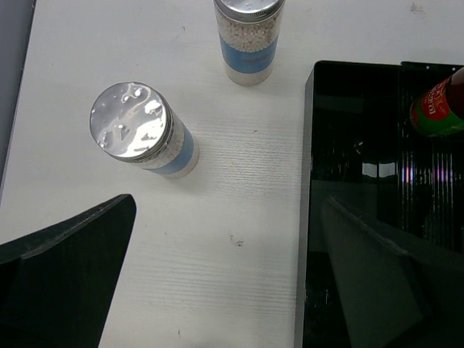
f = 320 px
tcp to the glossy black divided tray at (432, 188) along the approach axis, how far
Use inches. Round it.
5 in.
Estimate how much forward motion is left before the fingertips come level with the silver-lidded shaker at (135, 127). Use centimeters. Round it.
8 cm.
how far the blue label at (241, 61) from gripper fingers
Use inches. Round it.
8 in.
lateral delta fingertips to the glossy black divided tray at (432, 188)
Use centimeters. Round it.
22 cm to the right.
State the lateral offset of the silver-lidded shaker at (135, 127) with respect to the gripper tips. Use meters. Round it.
0.07 m to the left.
